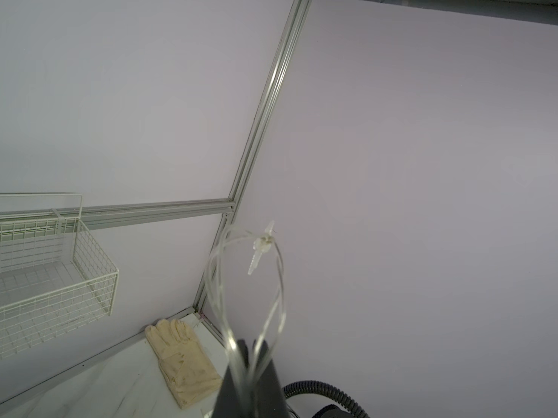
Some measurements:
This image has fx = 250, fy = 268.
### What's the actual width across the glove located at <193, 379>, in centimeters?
12.4

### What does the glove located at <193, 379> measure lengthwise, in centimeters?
24.6

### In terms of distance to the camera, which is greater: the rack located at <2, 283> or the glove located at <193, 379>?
glove

